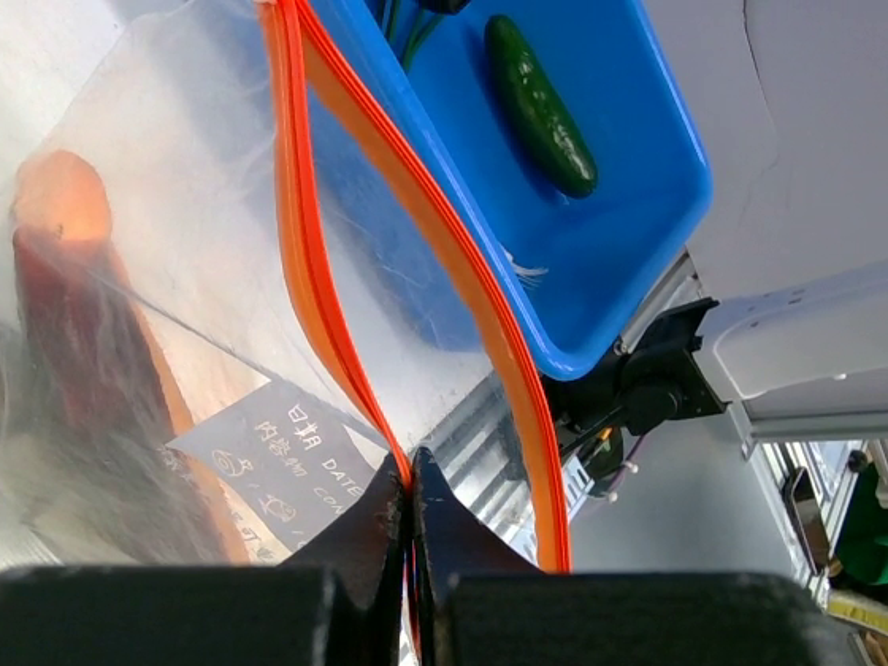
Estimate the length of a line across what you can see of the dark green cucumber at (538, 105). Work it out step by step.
Actual span: about 5.1 cm
Edge pixels: (508, 124), (557, 95)
Span in pixels = sqrt((557 - 508)^2 + (124 - 95)^2) = 57 px
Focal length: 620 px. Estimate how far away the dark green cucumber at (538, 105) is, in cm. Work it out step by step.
Distance from the camera = focal length * actual span / span in pixels = 620 * 5.1 / 57 = 55.5 cm
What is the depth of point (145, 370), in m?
0.321
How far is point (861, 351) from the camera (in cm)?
38.3
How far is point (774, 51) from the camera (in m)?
0.590
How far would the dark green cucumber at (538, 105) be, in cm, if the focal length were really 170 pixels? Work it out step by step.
Distance from the camera = focal length * actual span / span in pixels = 170 * 5.1 / 57 = 15.2 cm
